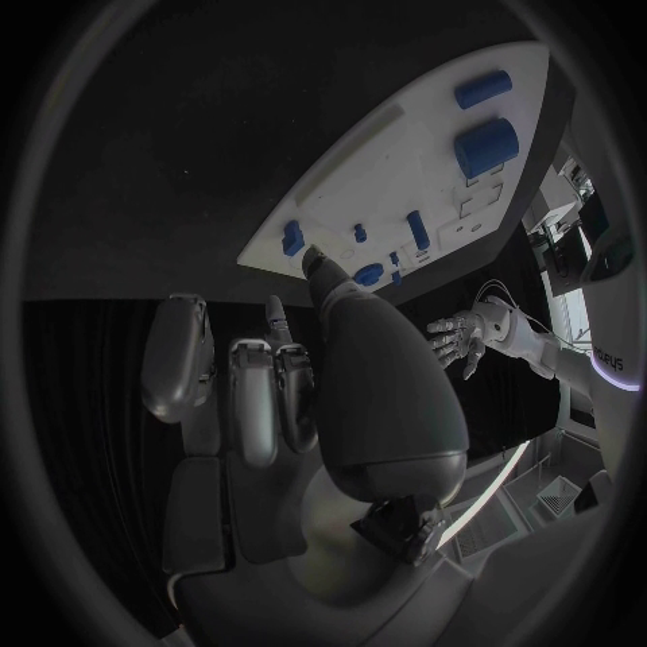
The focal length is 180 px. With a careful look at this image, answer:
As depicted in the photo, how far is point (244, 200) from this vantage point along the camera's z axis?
14.7 centimetres

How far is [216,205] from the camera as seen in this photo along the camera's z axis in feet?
0.46

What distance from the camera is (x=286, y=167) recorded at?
13.0 centimetres

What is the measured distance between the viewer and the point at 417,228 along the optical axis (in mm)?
187

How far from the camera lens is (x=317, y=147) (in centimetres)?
12.0

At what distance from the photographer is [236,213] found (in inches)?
6.21

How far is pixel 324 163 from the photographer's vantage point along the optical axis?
130mm

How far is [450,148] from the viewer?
0.386ft
